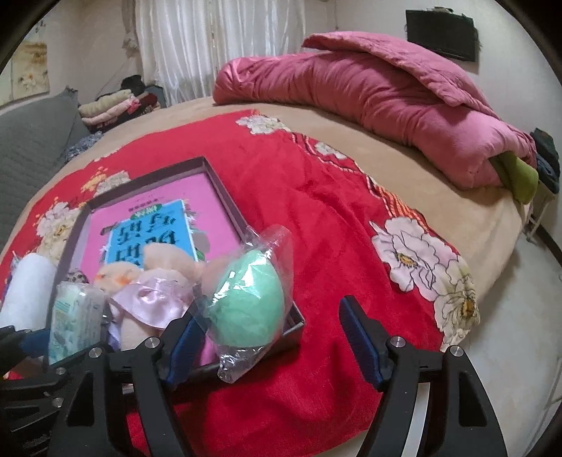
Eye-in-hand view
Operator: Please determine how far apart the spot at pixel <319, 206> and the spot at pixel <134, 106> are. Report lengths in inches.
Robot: 78.3 inches
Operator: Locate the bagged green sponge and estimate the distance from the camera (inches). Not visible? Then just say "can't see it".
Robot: <245, 302>, 3.6 inches
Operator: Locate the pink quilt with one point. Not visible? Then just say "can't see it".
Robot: <369, 98>
